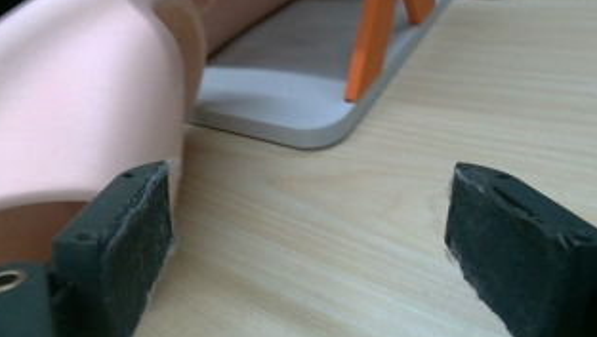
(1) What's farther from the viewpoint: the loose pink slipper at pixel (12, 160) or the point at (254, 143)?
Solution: point at (254, 143)
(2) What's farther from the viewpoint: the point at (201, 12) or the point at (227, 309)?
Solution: point at (201, 12)
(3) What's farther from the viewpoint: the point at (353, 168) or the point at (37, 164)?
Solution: point at (353, 168)
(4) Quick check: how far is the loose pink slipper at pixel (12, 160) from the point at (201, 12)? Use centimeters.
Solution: 21.5
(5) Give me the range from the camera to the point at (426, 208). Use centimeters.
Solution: 17.9
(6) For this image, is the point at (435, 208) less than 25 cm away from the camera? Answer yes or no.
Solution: Yes
